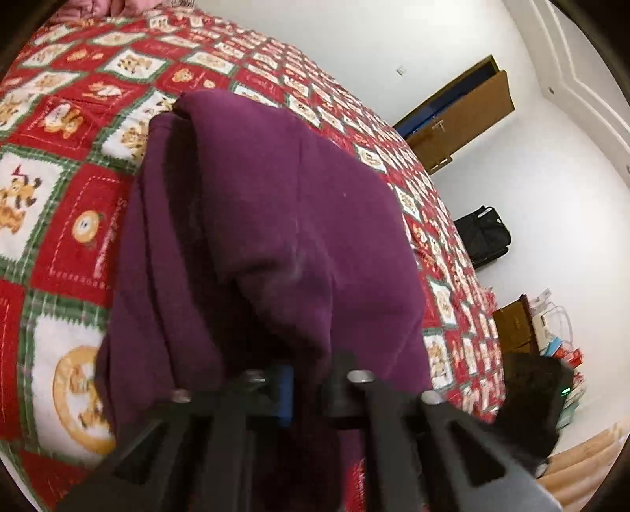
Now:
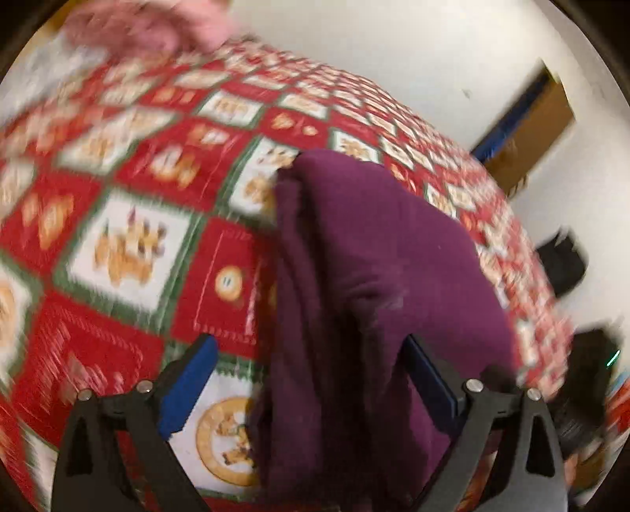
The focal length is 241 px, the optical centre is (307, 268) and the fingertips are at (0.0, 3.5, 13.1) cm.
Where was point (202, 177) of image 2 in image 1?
[84, 128]
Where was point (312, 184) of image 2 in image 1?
[194, 117]
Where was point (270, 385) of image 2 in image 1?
[110, 331]
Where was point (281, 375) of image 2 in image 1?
[121, 319]
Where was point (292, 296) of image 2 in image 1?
[140, 232]
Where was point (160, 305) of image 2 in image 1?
[24, 253]
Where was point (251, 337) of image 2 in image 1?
[99, 280]
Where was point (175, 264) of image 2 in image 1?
[42, 212]
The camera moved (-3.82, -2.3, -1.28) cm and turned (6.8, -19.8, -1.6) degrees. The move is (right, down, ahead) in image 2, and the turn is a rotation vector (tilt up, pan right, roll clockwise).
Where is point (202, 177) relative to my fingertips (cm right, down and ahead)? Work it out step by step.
Same point in image 1: (84, 128)
Lens distortion: too large to triangulate
Estimated depth ≈ 17.7 cm
Right of the camera ≈ -8.8 cm
Down from the camera ≈ -7.6 cm
Offset = (right, down, depth) - fingertips = (-8.8, -7.6, 17.7) - (0.0, 3.5, 13.1) = (-8.8, -11.1, 4.6) cm
Is that point where the fingertips would close? no
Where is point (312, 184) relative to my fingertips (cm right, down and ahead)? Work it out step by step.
Same point in image 1: (194, 117)
Lens distortion: too large to triangulate
Estimated depth ≈ 15.8 cm
Right of the camera ≈ 0.3 cm
Down from the camera ≈ -5.8 cm
Offset = (right, down, depth) - fingertips = (0.3, -5.8, 15.8) - (0.0, 3.5, 13.1) = (0.3, -9.3, 2.7) cm
Is that point where the fingertips would close? no
